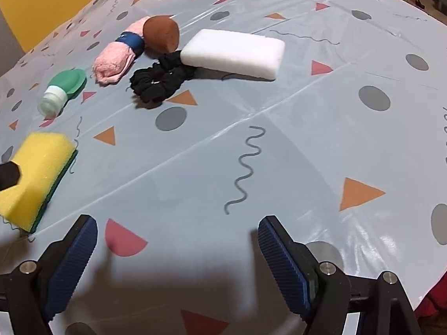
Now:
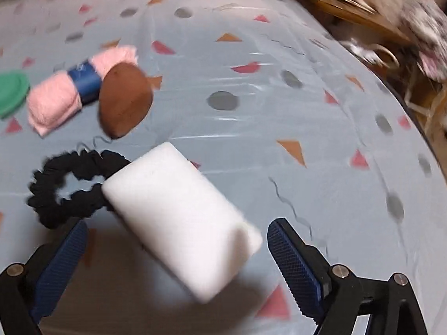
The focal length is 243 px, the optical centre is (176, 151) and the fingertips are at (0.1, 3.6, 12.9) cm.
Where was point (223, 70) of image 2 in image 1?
[210, 6]
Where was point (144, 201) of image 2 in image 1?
[208, 49]
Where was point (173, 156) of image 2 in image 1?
[210, 30]
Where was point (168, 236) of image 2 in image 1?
[232, 55]
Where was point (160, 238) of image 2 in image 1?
[229, 58]
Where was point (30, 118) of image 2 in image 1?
[101, 79]
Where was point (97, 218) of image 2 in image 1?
[185, 85]
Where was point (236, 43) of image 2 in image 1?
out of view
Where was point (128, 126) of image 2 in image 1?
[172, 45]
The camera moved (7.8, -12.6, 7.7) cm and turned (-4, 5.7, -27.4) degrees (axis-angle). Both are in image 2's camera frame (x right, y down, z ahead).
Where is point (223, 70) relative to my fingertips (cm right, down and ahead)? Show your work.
In image 1: (210, 6)
Lens distortion: too large to triangulate
Estimated depth ≈ 26.4 cm
Right of the camera ≈ 5.4 cm
Down from the camera ≈ -9.3 cm
From the fingertips = (right, down, depth) − fingertips = (5.4, -9.3, 26.4) − (0.1, 3.6, 12.9) = (5.3, -12.9, 13.5) cm
Is that point where the fingertips would close? no
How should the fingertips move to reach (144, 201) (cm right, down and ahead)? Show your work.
In image 1: (208, 49)
Lens distortion: small
Without the rotation = (208, 49) rotated by (4, -5.7, 27.4) degrees = (233, 52)
Shift in y = 52 − 201 = -149 px
Pixels from centre = 52 − 151 = -99 px
Depth = (focal length × move down − pixels from centre × move ahead) / shift = (243 × (-12.6) − (-99) × 7.7) / (-149) = (-3061.8 − (-762.3)) / (-149) = -2299.5 / (-149) = 15.4 cm
Right of the camera = (x − centre x) × depth / focal length = (144 − 176) × 15.4 / 243 = -2.0 cm
Down from the camera = (y − centre y) × depth / focal length = (201 − 151) × 15.4 / 243 = 3.2 cm
From the fingertips = (right, down, depth) − fingertips = (-2.0, 3.2, 15.4) − (0.1, 3.6, 12.9) = (-2.1, -0.4, 2.5) cm
Is that point where the fingertips would close? no
